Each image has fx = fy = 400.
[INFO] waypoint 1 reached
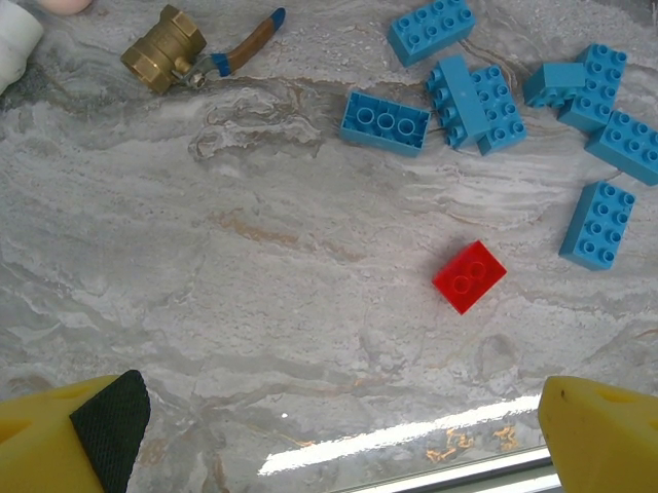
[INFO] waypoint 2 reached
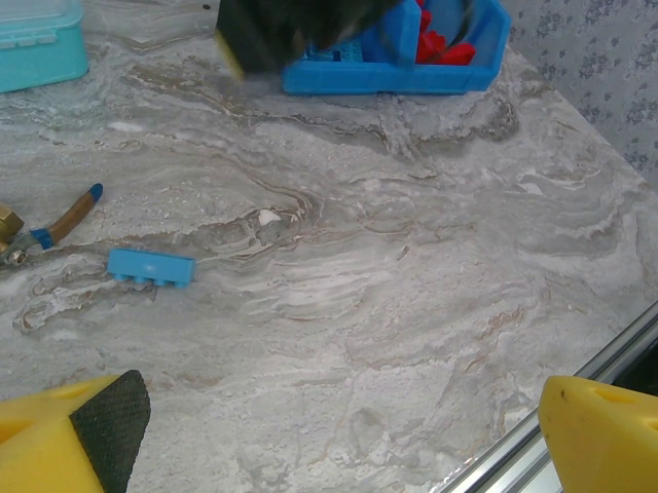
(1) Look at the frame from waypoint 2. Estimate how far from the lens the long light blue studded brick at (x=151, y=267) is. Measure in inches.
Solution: Close to 12.7 in.
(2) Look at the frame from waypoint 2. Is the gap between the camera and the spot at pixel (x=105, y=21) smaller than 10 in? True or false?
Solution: false
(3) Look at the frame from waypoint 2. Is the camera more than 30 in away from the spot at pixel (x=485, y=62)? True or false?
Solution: false
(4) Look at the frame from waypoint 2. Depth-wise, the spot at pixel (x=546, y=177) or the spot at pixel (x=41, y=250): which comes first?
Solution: The spot at pixel (x=41, y=250) is nearer the lens.
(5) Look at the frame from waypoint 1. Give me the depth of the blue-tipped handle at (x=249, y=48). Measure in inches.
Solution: Approximately 12.5 in.
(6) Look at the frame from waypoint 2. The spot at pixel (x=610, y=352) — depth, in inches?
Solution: About 17.5 in.
